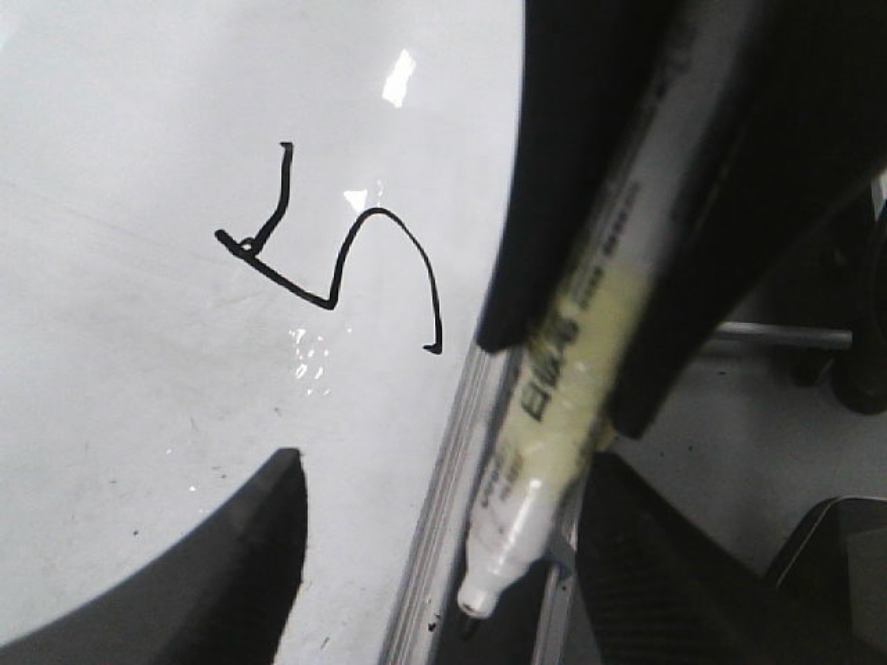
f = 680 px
| the marker left/right of gripper | right |
| sensor-to-marker distance (inches) | 5 |
